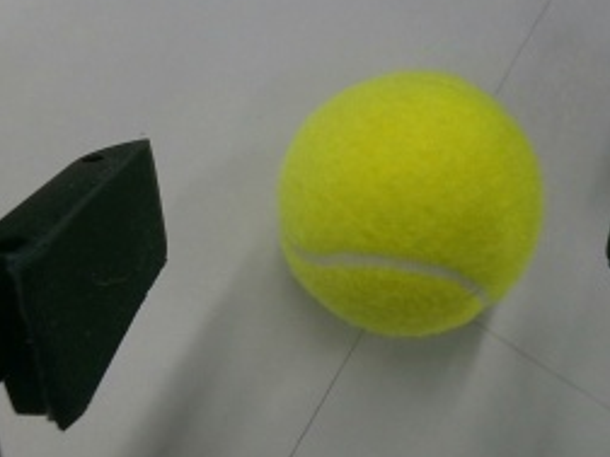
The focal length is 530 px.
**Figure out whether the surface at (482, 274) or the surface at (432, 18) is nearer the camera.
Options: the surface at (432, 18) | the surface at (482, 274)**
the surface at (482, 274)

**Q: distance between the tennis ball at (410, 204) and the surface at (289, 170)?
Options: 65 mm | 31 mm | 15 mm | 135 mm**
31 mm

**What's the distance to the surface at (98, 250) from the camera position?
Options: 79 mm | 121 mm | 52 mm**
79 mm

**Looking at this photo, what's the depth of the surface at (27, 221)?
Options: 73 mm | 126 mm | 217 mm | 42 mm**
73 mm

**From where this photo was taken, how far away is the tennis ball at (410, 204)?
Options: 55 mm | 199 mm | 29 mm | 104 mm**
104 mm

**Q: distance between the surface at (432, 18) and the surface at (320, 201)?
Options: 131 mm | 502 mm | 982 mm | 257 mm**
131 mm

